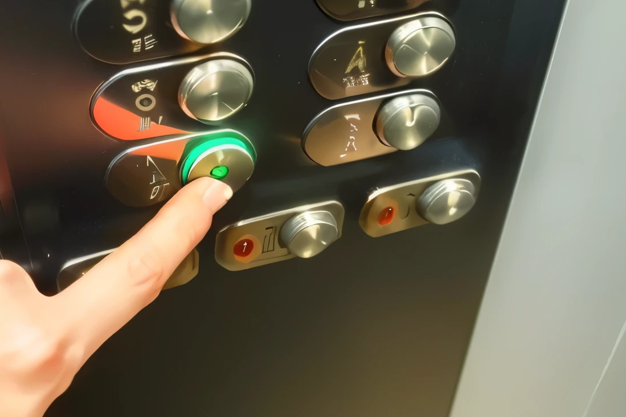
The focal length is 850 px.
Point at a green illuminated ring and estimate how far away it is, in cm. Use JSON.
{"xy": [206, 147], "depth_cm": 33.4}
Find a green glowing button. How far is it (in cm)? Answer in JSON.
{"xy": [219, 160], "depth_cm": 33.6}
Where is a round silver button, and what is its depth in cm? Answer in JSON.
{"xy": [211, 5], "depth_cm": 29.4}
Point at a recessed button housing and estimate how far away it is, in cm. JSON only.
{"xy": [162, 13], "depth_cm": 29.6}
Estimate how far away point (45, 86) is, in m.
0.299
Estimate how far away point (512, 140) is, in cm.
40.4
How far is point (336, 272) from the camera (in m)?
0.416
